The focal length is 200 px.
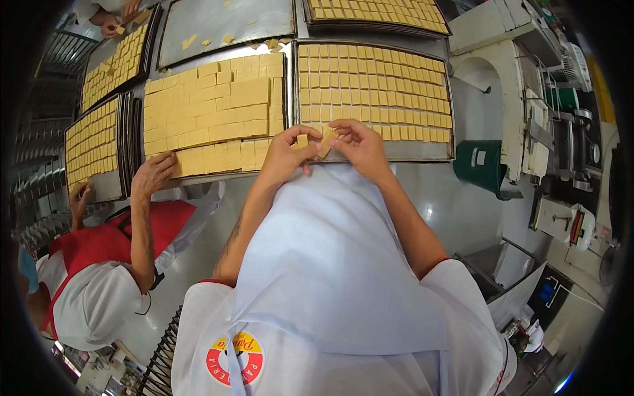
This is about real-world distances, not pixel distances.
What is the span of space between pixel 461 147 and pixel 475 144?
14.4cm

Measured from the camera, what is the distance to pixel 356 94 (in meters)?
0.442

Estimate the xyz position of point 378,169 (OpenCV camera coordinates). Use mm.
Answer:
(112, -42, 345)

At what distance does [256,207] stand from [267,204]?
27 mm

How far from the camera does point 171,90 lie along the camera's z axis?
382 millimetres

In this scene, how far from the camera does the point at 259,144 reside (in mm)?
469

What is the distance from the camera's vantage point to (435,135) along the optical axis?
1.533 ft

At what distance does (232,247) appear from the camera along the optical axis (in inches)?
13.28

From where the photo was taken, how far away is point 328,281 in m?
0.206

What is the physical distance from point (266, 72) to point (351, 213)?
0.389m

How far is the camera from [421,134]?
463mm

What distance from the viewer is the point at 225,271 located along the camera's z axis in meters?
0.327

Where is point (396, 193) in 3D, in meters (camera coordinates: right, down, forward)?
(0.144, -0.001, 0.341)

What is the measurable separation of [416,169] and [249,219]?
1362mm

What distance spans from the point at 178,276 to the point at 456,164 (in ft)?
8.269

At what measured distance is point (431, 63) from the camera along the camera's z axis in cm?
42.1

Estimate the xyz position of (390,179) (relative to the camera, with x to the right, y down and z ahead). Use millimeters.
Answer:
(133, -26, 347)

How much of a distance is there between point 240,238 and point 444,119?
59.0cm
